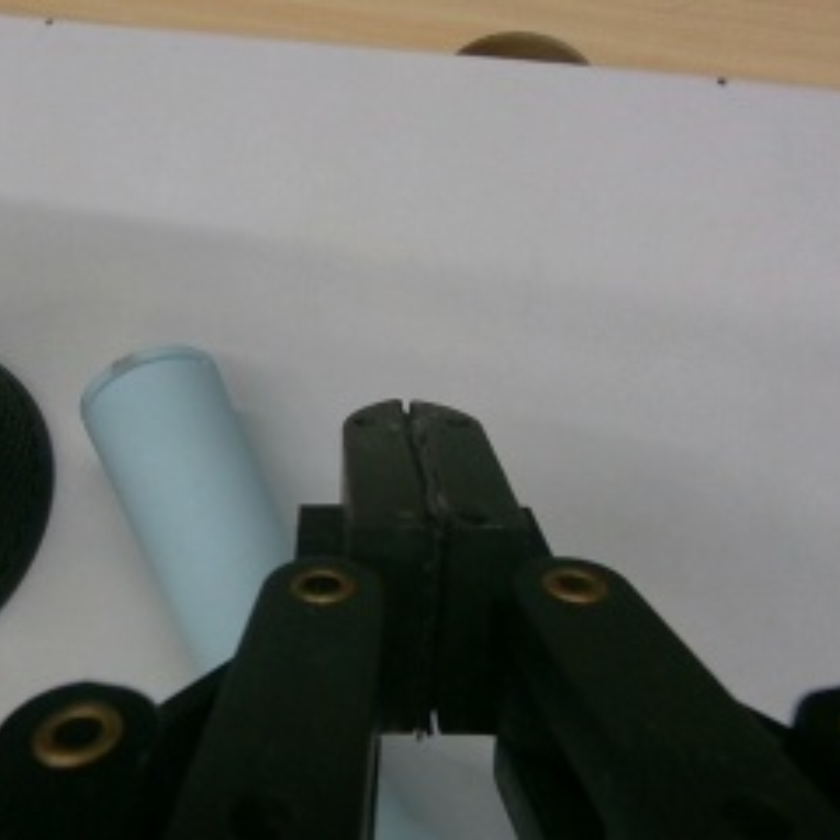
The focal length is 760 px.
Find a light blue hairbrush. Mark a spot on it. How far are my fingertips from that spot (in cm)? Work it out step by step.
Where the fingertips would meet: pixel (401, 463), depth ≈ 11.2 cm
Light blue hairbrush: pixel (187, 502), depth ≈ 14.0 cm
Forward = object depth - fingertip depth = 14.0 - 11.2 = 2.8 cm
Right of the fingertips ≈ -3.7 cm
Down from the fingertips ≈ 0.9 cm
Distance = sqrt(forward^2 + right^2 + down^2) = sqrt(2.8^2 + (-3.7)^2 + 0.9^2) = 4.7 cm
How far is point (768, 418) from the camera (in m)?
0.17
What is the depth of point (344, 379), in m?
0.18
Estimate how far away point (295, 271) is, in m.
0.19
